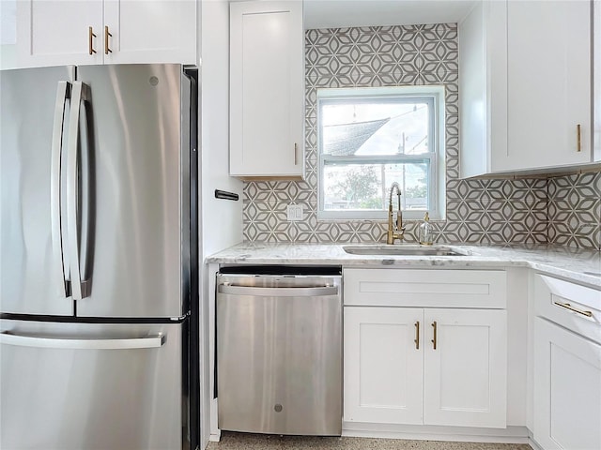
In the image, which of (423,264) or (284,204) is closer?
(423,264)

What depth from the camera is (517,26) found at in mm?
1640

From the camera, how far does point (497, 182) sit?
2.12 metres

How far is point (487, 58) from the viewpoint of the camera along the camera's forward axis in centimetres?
177

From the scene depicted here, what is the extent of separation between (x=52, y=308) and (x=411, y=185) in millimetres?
2179

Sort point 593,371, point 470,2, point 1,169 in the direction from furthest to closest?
point 470,2 → point 1,169 → point 593,371

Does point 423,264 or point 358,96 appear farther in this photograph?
point 358,96

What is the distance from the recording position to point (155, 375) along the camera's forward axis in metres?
1.34

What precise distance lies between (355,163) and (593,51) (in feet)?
4.32

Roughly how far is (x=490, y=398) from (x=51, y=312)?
6.54 ft

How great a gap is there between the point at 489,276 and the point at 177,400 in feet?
4.89

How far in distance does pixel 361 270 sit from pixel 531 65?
134cm

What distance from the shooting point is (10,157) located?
1.34 meters

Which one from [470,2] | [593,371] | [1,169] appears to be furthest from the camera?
[470,2]

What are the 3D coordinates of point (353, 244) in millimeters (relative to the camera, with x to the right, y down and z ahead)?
(368, 133, 2201)

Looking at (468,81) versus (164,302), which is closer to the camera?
(164,302)

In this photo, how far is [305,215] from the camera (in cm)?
224

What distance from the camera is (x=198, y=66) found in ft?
4.82

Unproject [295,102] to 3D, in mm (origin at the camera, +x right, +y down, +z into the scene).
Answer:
(-30, -703, 1823)

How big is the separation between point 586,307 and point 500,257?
0.39 metres

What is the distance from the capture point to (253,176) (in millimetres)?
1966

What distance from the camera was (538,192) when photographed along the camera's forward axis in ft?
6.89

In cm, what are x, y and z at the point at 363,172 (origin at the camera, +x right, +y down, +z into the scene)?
(46, -39, 231)
